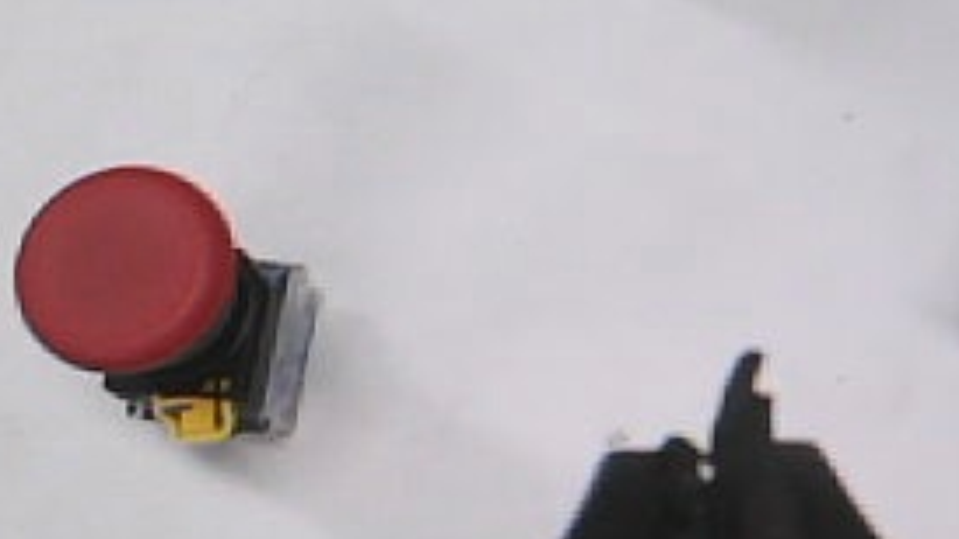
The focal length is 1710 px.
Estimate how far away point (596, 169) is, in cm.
38.8
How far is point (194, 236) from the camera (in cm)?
30.5
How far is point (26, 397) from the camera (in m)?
0.373
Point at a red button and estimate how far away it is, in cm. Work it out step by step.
Location: (124, 278)
Opposite edges: (23, 304), (229, 236)
Apparent size = √((229 - 23)² + (304 - 236)²) = 217 px
True size ≈ 3.7 cm
Depth = focal length · true size / apparent size = 1710 · 3.7 / 217 = 29.2 cm
